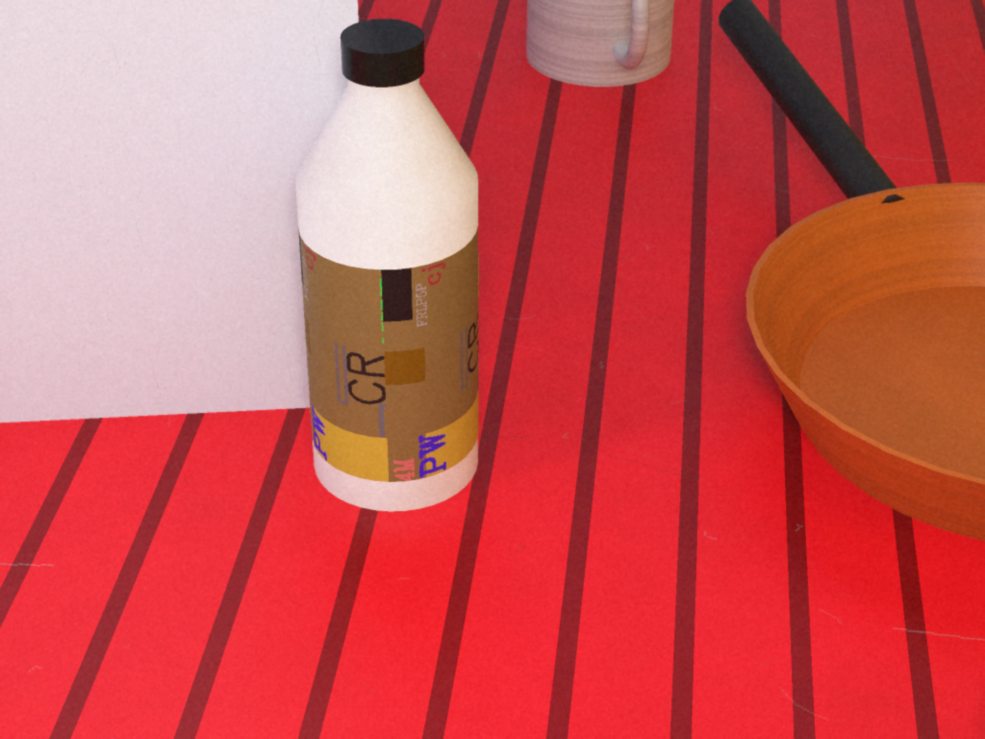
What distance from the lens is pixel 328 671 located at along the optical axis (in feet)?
2.13

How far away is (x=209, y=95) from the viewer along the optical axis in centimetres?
69.5

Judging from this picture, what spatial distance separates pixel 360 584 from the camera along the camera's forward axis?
689mm

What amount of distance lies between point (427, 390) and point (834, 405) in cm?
19.2

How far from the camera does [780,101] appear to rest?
3.004ft

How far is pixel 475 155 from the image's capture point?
97.4 cm

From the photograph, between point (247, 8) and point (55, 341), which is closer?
point (247, 8)

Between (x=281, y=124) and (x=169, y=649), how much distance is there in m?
0.21

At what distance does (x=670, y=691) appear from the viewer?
0.64m

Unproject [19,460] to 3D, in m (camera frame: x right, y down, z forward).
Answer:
(-0.197, 0.038, 0.752)

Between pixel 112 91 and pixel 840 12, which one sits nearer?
pixel 112 91

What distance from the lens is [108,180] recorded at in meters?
0.71

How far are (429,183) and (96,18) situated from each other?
14.2 centimetres

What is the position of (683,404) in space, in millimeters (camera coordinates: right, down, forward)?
(83, 15, 786)

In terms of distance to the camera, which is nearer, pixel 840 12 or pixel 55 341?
pixel 55 341

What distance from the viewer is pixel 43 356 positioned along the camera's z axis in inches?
29.77

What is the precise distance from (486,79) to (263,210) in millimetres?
353
